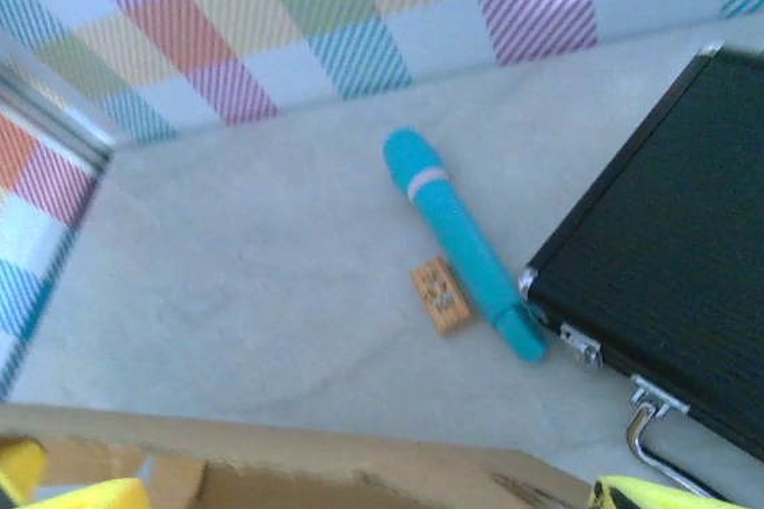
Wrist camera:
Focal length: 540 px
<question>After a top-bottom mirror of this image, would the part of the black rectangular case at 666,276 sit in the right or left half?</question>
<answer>right</answer>
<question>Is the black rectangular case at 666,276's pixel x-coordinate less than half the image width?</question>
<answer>no</answer>
